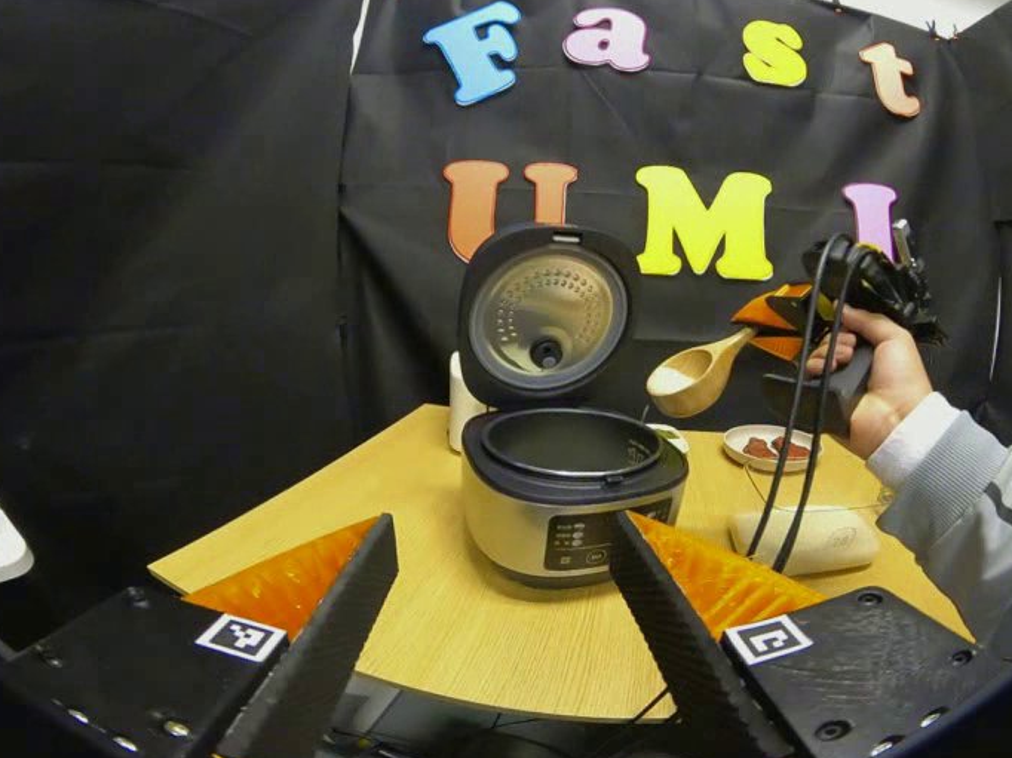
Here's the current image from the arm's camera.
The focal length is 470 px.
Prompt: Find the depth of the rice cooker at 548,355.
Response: around 0.559 metres

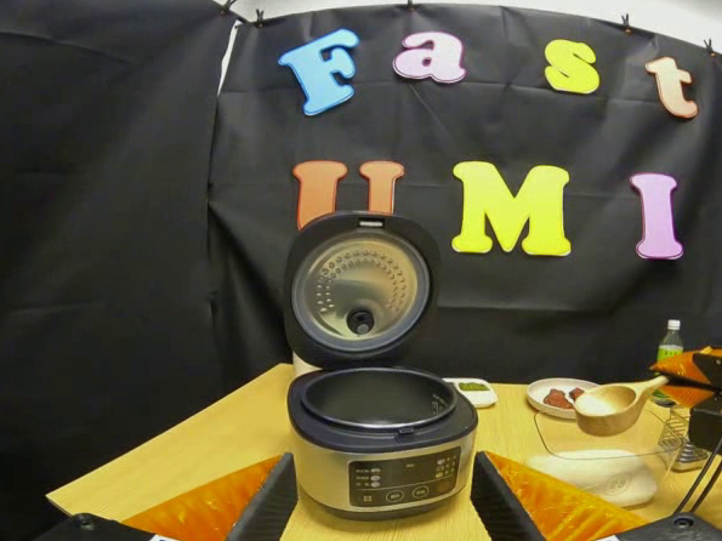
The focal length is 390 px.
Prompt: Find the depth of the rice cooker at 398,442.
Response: around 0.360 metres

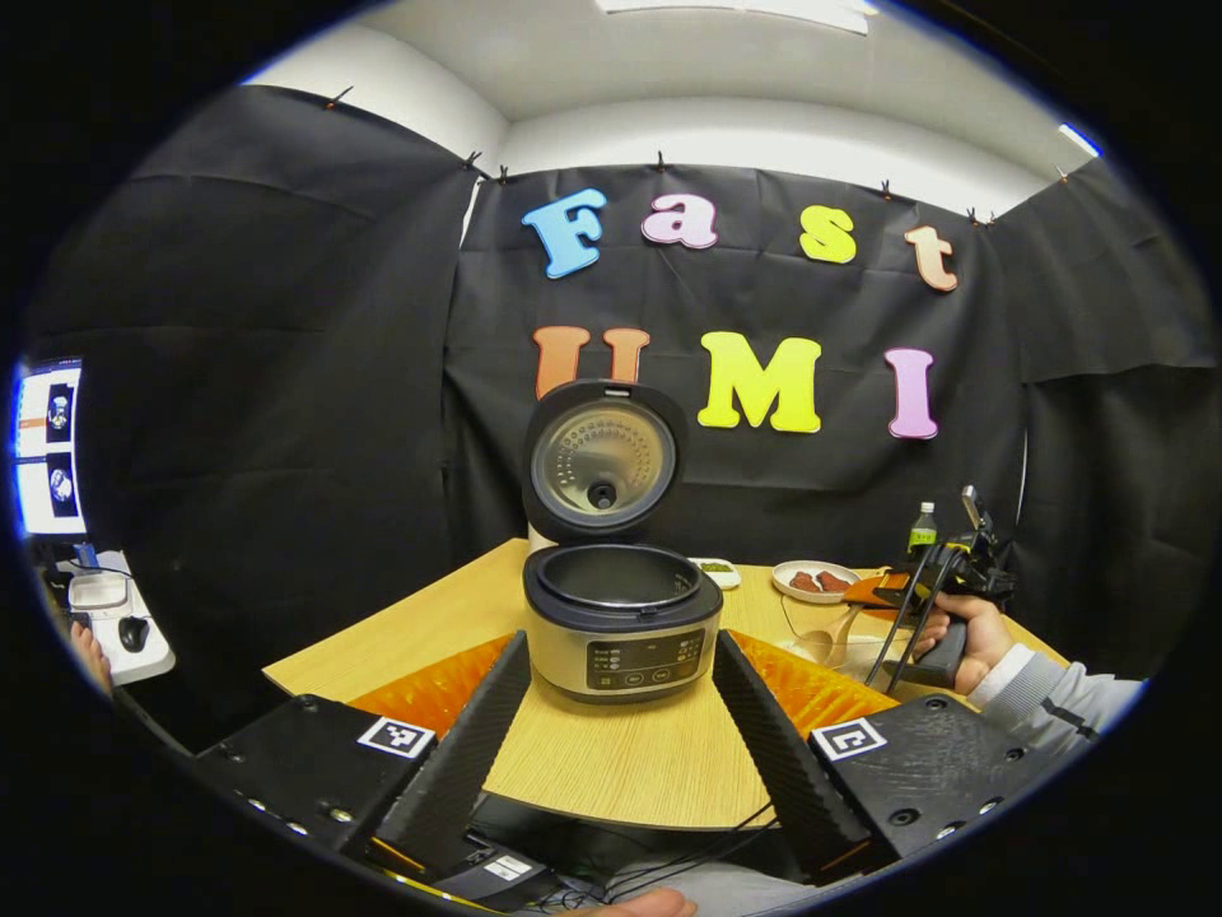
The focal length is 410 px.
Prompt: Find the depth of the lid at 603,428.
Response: around 0.499 metres

